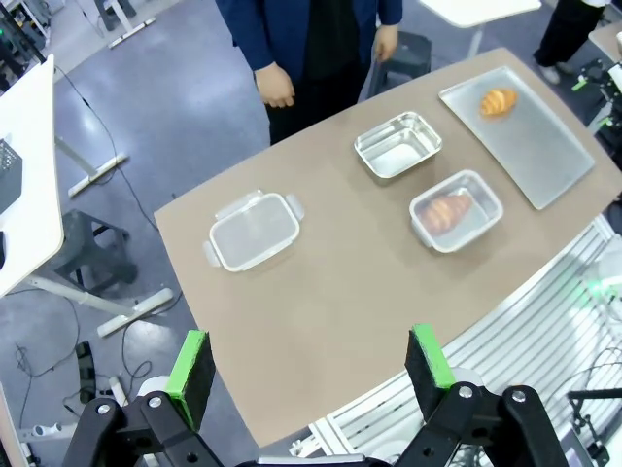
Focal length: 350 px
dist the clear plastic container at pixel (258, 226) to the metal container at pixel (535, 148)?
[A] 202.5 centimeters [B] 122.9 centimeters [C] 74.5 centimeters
C
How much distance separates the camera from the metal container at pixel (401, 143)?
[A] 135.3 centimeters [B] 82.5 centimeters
B
